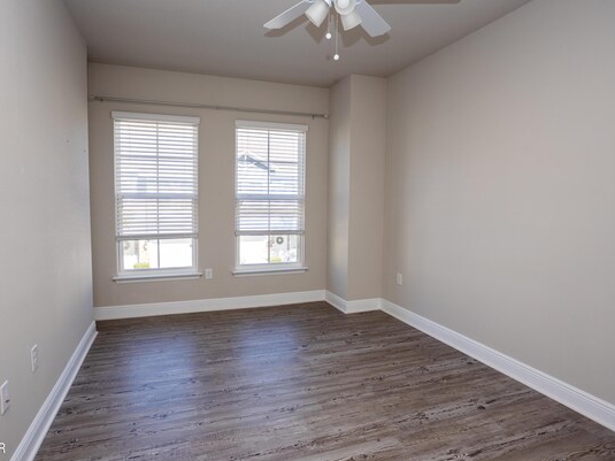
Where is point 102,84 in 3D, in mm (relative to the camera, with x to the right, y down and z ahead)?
(-2142, -1528, 3645)

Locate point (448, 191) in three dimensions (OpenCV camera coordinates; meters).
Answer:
(1.31, -0.37, 3.40)

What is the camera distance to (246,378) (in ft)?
8.76

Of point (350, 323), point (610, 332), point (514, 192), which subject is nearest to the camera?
point (610, 332)

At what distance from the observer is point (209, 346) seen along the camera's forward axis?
3212 millimetres

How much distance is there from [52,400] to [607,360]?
3337 millimetres

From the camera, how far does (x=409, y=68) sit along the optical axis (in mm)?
3833

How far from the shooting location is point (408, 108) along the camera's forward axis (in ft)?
12.7

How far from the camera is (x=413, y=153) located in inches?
151

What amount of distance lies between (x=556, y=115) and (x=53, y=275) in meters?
3.42

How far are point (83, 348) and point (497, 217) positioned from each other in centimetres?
353

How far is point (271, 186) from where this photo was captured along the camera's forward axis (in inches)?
174

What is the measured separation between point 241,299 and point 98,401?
2.15m

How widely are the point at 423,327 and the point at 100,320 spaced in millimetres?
3405

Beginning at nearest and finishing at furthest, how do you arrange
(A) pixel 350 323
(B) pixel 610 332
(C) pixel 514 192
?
(B) pixel 610 332 < (C) pixel 514 192 < (A) pixel 350 323

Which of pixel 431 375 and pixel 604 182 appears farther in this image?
pixel 431 375

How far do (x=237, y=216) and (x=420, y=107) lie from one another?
92.4 inches

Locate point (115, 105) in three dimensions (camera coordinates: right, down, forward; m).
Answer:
(-2.03, -1.33, 3.69)

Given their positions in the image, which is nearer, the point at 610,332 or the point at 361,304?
the point at 610,332

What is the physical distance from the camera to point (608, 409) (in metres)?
2.23

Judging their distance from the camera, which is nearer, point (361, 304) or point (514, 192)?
point (514, 192)

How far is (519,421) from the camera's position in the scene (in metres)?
2.26

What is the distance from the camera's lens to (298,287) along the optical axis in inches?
182
